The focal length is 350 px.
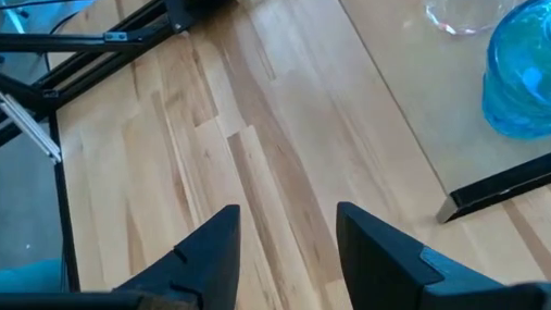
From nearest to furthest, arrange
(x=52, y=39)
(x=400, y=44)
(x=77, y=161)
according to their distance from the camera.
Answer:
(x=400, y=44) < (x=52, y=39) < (x=77, y=161)

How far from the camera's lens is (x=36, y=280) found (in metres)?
0.536

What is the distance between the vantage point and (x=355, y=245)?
8.8 centimetres

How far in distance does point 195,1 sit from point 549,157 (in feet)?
1.654

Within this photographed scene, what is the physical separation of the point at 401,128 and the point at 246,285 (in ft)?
0.897

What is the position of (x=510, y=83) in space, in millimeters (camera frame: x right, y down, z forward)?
(129, -39, 200)

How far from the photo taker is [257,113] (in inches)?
19.76

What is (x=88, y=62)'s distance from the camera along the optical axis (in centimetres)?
63.7

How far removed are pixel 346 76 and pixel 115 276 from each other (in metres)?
0.444

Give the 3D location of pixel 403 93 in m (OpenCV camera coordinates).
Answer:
(0.103, -0.050, 0.291)

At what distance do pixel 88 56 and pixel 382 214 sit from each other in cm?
57.2

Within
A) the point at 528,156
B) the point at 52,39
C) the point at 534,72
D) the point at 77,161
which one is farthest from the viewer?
the point at 77,161

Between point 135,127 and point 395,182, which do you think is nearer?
point 395,182

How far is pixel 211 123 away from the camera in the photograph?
0.524m

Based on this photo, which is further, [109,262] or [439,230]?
[109,262]

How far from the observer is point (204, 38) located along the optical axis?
1.861 ft

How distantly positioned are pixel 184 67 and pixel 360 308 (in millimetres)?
540

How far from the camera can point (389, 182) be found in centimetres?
42.0

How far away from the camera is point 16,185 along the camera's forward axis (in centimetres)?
190.2

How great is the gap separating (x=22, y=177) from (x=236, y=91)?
1960mm

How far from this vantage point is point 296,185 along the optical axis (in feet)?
1.502

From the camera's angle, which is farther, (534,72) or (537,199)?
(537,199)

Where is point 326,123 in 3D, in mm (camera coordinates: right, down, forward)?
(65, -41, 463)
